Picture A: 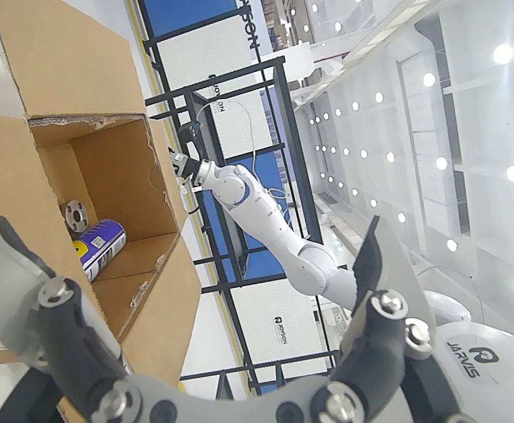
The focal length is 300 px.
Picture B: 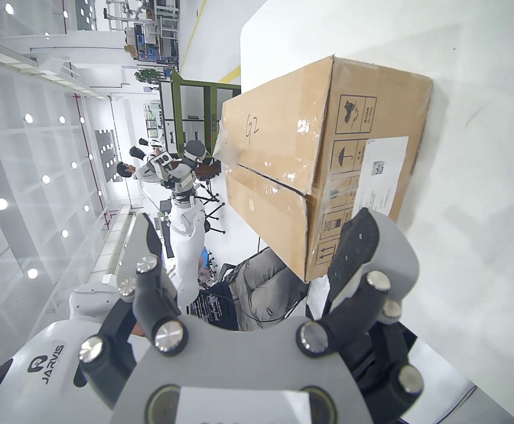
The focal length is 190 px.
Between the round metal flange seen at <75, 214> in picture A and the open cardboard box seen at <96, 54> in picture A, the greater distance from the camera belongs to the round metal flange.
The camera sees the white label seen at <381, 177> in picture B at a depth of 0.23 meters.
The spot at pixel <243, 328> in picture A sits 3.63 meters from the camera.
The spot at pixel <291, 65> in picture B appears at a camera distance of 0.43 meters.
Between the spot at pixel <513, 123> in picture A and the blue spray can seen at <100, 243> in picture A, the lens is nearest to the blue spray can seen at <100, 243> in picture A.
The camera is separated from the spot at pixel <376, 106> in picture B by 0.18 meters.
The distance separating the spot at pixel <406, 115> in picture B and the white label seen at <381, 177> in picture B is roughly 0.07 meters.
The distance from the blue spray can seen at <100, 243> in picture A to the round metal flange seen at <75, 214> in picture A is 0.06 meters.
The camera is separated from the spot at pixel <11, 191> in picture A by 0.18 meters.
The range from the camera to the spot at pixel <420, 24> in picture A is 4.60 meters.
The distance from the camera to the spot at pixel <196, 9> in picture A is 2.89 meters.
